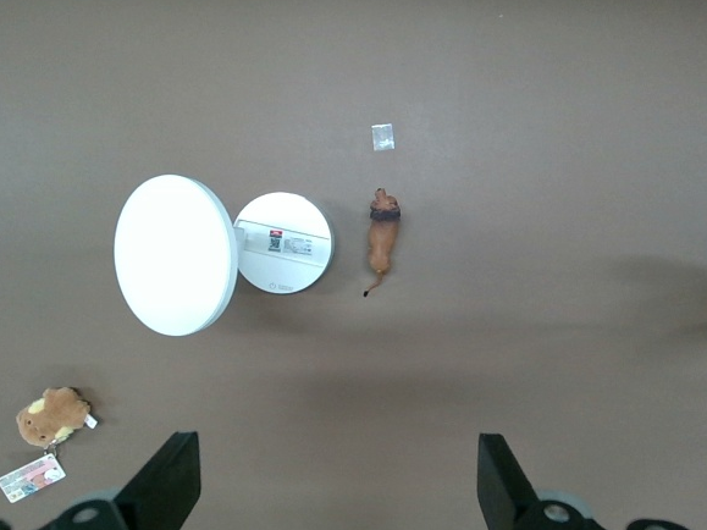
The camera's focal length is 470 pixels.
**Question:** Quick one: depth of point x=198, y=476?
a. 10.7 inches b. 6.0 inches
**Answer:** b

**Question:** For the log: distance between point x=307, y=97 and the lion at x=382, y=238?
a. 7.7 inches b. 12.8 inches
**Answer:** a

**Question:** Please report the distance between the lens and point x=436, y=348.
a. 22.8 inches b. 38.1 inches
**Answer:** a

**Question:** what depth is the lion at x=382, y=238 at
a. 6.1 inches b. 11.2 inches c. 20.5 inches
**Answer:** c

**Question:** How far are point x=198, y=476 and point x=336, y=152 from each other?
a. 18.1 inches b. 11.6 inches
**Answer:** a

